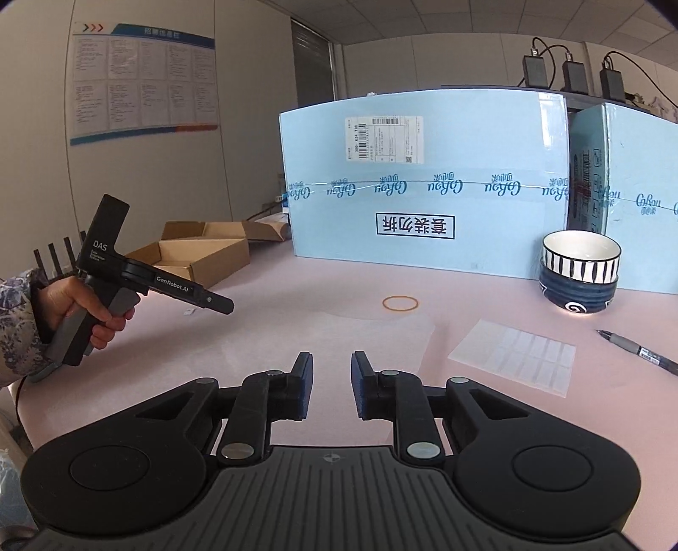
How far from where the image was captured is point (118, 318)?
29.7 centimetres

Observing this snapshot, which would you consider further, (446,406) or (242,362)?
(242,362)

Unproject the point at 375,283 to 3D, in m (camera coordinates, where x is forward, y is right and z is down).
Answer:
(0.460, 0.068, -0.001)

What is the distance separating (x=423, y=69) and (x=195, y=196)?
3347 mm

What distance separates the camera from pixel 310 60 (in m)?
3.081

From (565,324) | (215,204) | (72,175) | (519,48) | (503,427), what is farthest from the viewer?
(519,48)

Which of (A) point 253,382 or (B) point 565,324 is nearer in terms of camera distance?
(A) point 253,382

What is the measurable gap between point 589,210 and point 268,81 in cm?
284.8

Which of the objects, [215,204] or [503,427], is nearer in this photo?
[503,427]

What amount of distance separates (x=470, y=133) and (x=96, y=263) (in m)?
0.490

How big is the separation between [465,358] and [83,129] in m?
1.889

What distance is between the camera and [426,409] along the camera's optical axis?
72 millimetres

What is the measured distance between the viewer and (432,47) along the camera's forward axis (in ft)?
10.229

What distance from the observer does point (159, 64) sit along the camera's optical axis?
4.734ft

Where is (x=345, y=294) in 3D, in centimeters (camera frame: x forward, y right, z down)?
(43.5, 2.2, 1.5)

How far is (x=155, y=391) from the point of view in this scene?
26.0 cm

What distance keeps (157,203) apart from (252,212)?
0.954 meters

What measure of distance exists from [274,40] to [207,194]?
1.809m

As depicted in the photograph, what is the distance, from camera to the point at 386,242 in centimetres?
51.7

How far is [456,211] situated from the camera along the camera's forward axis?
44.0cm

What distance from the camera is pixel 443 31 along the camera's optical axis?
2892 mm

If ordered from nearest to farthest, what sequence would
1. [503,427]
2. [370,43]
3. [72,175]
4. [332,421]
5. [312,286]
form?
[503,427]
[332,421]
[312,286]
[72,175]
[370,43]

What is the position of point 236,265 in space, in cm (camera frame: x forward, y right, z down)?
(57.1, -17.2, -3.4)
